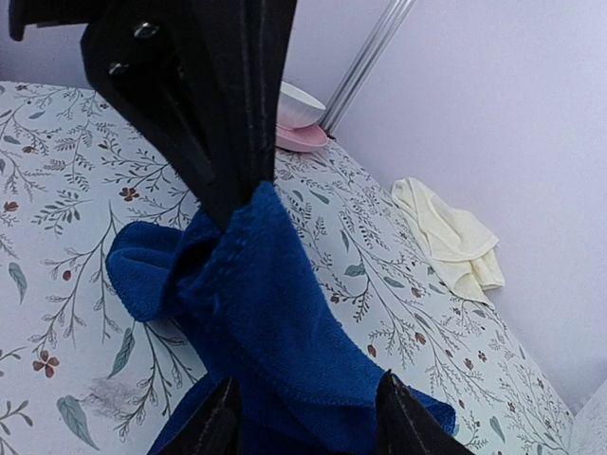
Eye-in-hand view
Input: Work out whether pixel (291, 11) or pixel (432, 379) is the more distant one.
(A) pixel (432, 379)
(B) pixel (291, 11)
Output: A
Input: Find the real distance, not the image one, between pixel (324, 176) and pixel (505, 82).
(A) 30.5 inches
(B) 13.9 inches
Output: B
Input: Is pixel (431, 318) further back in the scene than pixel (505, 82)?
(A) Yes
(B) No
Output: B
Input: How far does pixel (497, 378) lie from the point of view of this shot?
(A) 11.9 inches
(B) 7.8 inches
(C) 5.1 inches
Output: A
